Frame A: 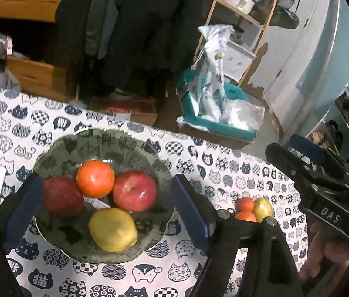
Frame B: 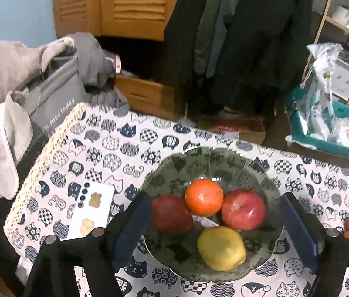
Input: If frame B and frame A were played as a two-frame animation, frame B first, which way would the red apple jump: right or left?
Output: left
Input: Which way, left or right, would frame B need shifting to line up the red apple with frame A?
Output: left
